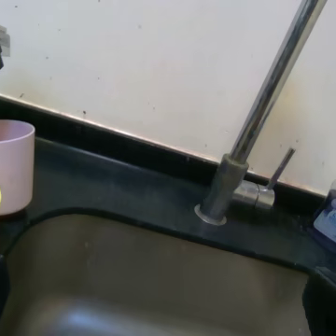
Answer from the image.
How far forward must the end effector still travel before its fingertips draw level with the pink cup seen at (0, 161)? [inches] Just the number.
Answer: 6.7
How far forward must the end effector still travel before its fingertips draw level with the faucet seen at (260, 103)? [inches] Just the number.
Answer: 10.9
To center the gripper on the faucet seen at (260, 103), go left or right?
Answer: right
lateral delta fingertips to the pink cup seen at (0, 161)
[inches]
Answer: left: 5.6
